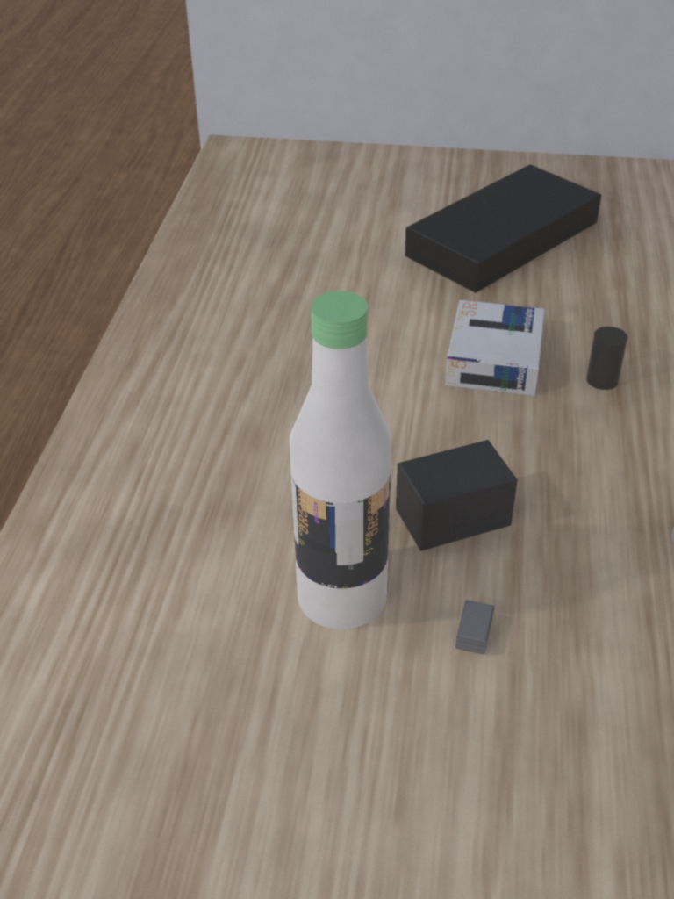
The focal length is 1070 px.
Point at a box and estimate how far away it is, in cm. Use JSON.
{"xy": [495, 348], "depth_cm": 87.9}
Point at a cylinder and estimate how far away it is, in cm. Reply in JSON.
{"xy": [606, 357], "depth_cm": 86.1}
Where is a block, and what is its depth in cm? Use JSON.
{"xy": [475, 627], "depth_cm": 67.9}
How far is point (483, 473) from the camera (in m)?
0.74
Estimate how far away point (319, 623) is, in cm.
69.9
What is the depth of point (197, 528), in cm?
76.8
